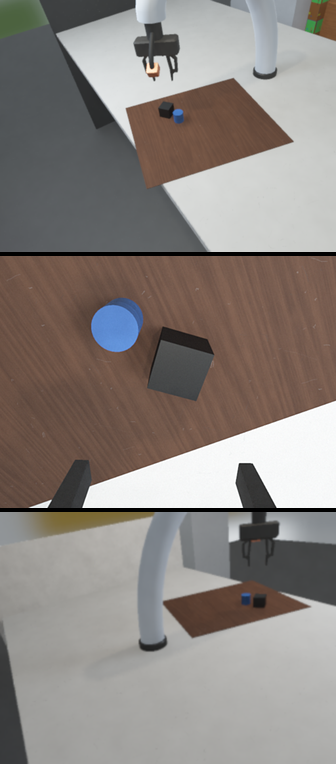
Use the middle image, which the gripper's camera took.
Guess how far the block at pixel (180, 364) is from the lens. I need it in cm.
19.1
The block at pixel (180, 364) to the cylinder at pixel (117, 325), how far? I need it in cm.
5.3
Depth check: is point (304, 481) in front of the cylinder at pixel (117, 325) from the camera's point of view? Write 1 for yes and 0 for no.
0
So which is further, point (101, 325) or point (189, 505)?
point (189, 505)
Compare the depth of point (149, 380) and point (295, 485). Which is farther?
point (295, 485)
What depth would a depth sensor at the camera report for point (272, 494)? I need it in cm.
30.6
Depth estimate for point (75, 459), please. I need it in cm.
28.5
